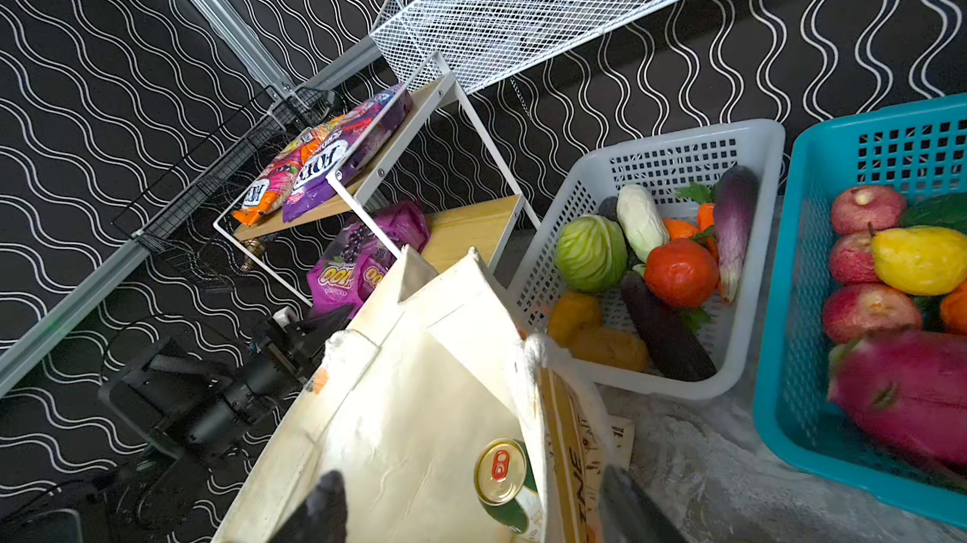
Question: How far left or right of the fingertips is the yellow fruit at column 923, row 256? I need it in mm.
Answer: right 352

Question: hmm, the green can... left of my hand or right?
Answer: right

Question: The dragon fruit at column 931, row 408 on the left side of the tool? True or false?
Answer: false

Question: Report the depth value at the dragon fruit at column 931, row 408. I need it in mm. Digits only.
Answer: 252

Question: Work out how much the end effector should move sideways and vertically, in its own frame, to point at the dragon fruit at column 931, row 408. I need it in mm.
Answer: right 299, then down 101

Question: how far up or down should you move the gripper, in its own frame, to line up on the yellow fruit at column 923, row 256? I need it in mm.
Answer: down 39

